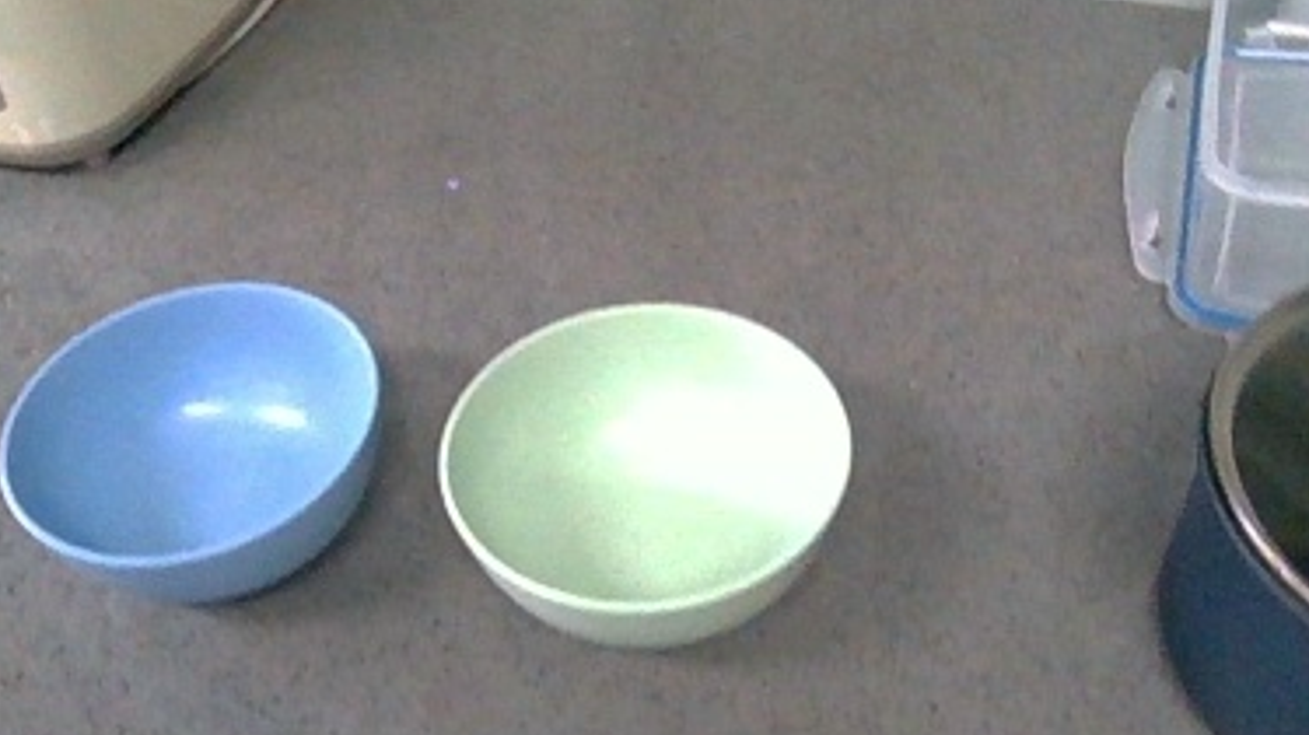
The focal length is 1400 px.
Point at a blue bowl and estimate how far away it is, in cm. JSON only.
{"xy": [183, 456], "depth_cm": 52.5}
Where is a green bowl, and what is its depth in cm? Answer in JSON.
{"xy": [642, 467], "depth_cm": 50.7}
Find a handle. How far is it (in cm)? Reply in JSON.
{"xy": [1156, 145], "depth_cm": 59.3}
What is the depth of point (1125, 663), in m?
0.444
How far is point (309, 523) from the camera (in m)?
0.454
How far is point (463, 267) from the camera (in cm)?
60.3
